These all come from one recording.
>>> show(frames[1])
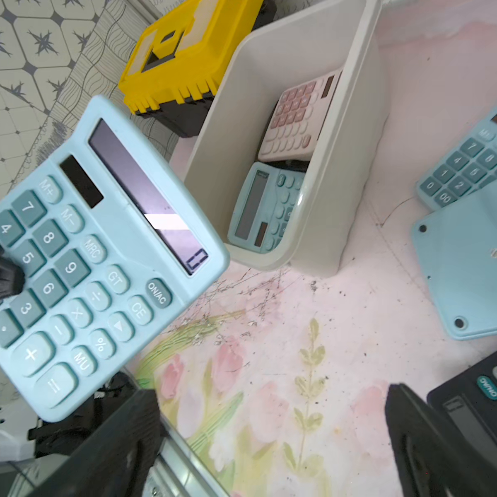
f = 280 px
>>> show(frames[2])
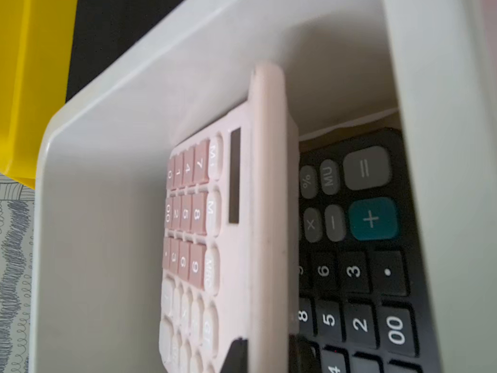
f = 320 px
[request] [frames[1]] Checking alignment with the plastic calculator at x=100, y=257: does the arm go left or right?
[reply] Left
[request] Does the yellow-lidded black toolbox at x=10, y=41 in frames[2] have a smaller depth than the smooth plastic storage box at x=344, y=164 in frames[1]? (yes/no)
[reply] Yes
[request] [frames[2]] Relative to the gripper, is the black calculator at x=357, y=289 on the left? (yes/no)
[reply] No
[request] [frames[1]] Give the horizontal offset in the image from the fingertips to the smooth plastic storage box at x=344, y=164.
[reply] 0.078 m to the right
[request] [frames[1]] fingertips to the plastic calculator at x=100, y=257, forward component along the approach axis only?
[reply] 0.075 m
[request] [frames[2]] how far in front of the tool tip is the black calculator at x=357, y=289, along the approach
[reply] 0.050 m
